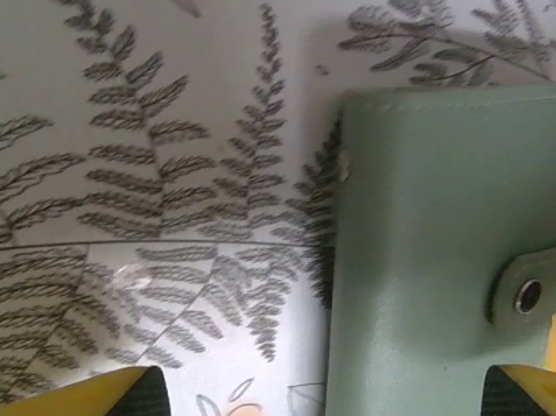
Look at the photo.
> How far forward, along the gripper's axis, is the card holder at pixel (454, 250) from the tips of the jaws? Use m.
~0.034 metres
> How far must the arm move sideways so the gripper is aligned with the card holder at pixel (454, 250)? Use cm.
3.0 centimetres to the right
